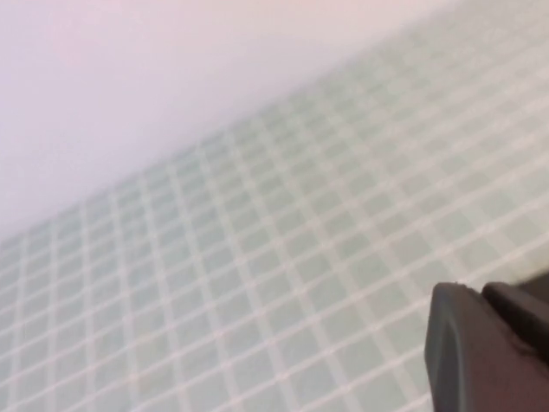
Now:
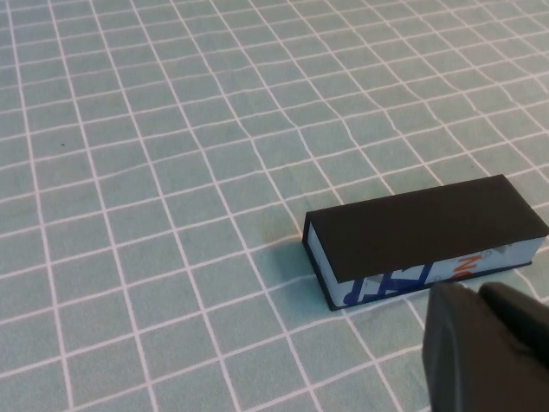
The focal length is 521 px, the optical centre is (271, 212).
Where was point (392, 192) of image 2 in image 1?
out of view
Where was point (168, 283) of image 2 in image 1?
[388, 372]
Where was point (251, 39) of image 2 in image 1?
[401, 121]
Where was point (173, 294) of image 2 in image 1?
[395, 382]
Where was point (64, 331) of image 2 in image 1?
out of view
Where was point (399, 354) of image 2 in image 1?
out of view
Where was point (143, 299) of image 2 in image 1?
[370, 389]
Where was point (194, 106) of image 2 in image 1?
[367, 200]
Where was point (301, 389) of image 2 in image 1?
out of view
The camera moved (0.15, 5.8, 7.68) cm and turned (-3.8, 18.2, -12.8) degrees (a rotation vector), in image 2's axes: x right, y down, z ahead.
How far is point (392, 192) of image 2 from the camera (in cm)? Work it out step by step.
Match in image 1: out of view, so can't triangulate
Depth by eye ≈ 46.5 cm
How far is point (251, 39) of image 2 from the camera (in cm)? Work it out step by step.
Match in image 1: (401, 121)
Lens distortion: small
Corrected for the turn = (401, 121) rotated by (3.8, -18.2, 12.8) degrees = (255, 101)
Parallax in y = 101 − 39 = 62 px
Pixels from centre = 101 − 212 = -111 px
Depth = (focal length × move down − pixels from centre × move ahead) / parallax = (521 × 5.8 − (-111) × 7.68) / 62 = (3021.8 − (-852.48)) / 62 = 3874.28 / 62 = 62.5 cm
